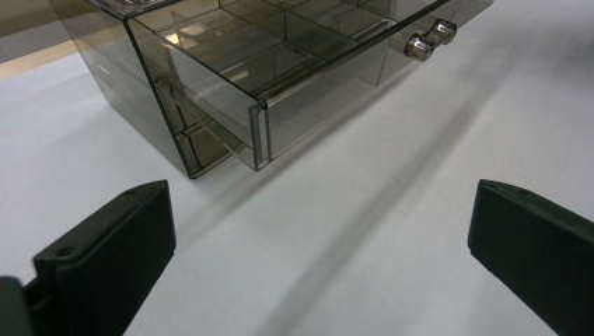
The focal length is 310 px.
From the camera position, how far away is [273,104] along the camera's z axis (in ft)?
0.320

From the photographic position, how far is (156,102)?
0.158 meters

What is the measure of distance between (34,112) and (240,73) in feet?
0.659

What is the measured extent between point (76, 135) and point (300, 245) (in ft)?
0.655

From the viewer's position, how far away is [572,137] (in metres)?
0.222

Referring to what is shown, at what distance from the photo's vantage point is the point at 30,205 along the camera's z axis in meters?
0.192

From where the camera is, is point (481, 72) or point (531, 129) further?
point (481, 72)

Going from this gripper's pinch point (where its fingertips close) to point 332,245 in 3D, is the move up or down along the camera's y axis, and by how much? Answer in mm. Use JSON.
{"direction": "down", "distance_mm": 35}

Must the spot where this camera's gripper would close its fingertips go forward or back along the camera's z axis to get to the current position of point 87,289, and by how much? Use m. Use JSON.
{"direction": "back", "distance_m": 0.058}

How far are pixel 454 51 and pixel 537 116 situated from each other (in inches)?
4.49

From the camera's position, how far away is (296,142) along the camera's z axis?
0.122 meters

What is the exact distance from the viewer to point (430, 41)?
0.483 ft

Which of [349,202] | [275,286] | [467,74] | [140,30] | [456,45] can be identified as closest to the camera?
[140,30]

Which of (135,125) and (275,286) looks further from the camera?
(135,125)

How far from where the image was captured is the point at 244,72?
0.189 metres

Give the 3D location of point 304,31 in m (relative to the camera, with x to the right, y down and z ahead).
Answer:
(0.005, -0.094, 0.209)

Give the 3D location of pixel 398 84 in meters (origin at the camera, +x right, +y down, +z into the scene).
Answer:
(0.092, -0.076, 0.275)

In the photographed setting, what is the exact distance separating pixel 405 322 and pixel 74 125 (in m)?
0.274

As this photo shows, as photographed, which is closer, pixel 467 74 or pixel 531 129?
pixel 531 129

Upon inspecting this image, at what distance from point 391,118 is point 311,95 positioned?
0.150 meters

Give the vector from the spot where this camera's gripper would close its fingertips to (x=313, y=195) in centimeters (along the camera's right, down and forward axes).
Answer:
(0.1, 1.0, 7.8)

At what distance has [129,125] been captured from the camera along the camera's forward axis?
24.2cm

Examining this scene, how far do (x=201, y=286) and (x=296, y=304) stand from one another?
4.9 centimetres

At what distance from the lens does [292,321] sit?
14.2 cm

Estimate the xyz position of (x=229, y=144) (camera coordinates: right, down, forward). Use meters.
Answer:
(-0.027, -0.009, 0.122)

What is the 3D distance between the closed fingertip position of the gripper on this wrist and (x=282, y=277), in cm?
6.7

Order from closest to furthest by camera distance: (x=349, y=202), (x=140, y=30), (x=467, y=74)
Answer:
1. (x=140, y=30)
2. (x=349, y=202)
3. (x=467, y=74)
